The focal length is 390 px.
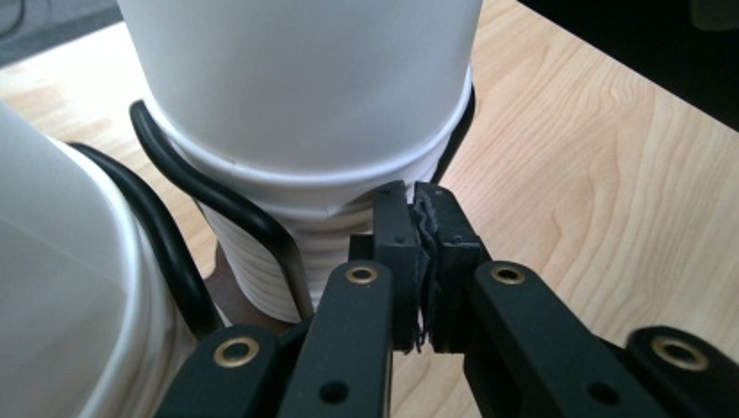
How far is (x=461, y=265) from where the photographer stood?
3.07 inches

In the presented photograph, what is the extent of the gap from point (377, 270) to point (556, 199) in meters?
0.24

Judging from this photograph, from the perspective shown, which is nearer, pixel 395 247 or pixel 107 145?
pixel 395 247

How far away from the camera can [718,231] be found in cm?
27.2

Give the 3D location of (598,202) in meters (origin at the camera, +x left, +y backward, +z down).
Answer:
(-0.163, -0.273, -0.005)

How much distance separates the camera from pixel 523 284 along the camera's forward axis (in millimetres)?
68

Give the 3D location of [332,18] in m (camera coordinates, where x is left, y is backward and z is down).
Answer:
(0.007, -0.071, -0.035)

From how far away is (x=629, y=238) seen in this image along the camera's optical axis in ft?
0.85

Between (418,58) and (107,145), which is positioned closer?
(418,58)

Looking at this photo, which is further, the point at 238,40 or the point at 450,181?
the point at 450,181

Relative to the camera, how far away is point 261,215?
107mm

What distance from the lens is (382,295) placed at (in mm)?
66

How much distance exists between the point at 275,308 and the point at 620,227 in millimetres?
234

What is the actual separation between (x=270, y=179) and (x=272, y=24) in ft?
0.13

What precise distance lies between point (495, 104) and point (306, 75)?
10.55 inches

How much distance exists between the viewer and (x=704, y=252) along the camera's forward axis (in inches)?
10.27

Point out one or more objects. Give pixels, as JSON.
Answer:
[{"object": "black wire holder", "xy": [159, 227]}]

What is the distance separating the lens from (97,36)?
30.0cm
